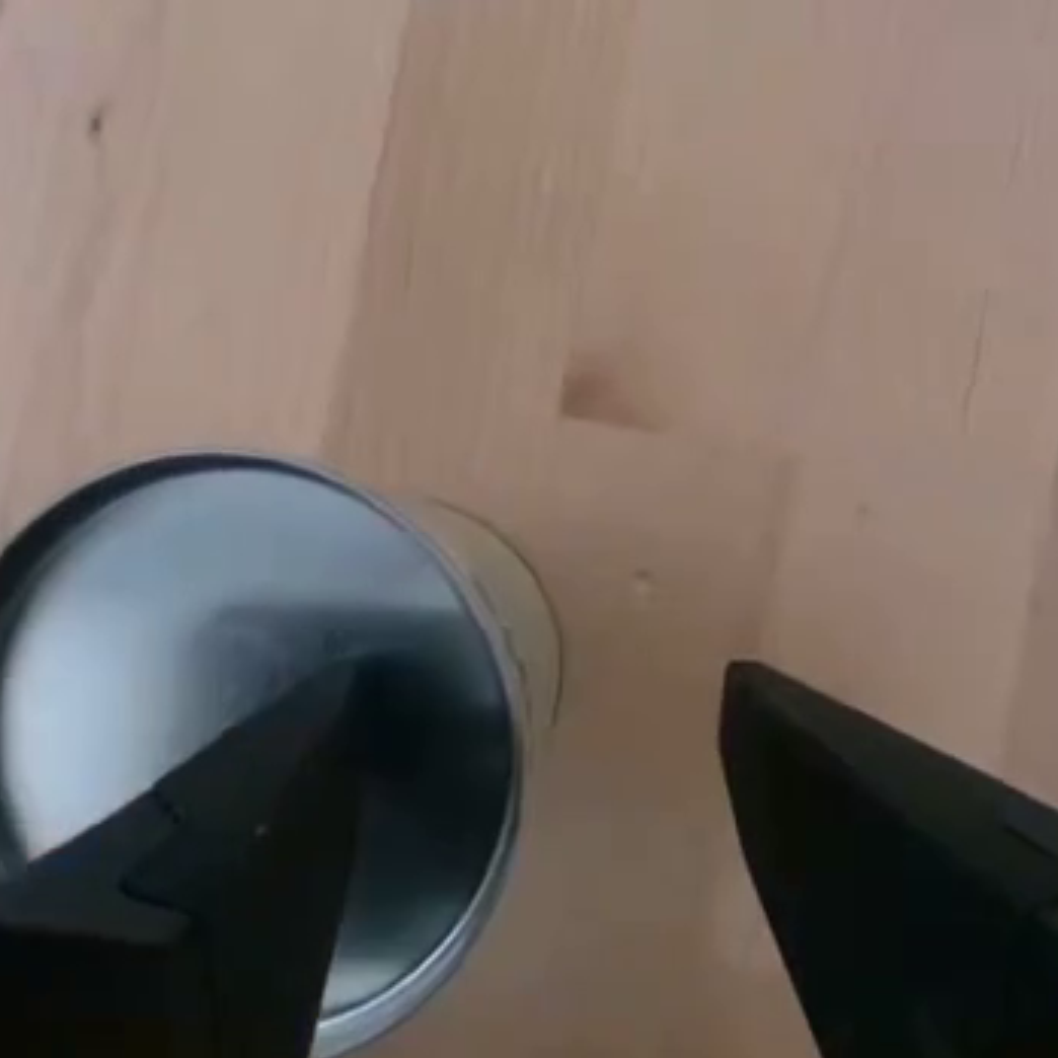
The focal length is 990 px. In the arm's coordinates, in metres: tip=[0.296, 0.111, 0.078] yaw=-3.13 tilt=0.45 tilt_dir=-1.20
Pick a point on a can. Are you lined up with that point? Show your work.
Can: pixel (217, 573)
Going straight down, the gripper lands at: (589, 656)
Offset right in the image ≈ -0.038 m
Offset up in the image ≈ 0.014 m
Image right, in the arm's axes = (cos(yaw), sin(yaw)) = (cos(-3.13), sin(-3.13)) = (-1.000, -0.012)
Image up, in the arm's axes = (-sin(yaw), cos(yaw)) = (0.012, -1.000)
Move = offset right · image right + offset up · image up = -0.038 · (-1.000, -0.012) + 0.014 · (0.012, -1.000) = (0.038, -0.014) m
New position = tip + move = (0.296, 0.111) + (0.038, -0.014) = (0.334, 0.097) m
Distance to move = √(0.038² + (-0.014)²) = 0.040 m
Lined up (within 0.02 m)? 0.040 ≥ 0.02, so no
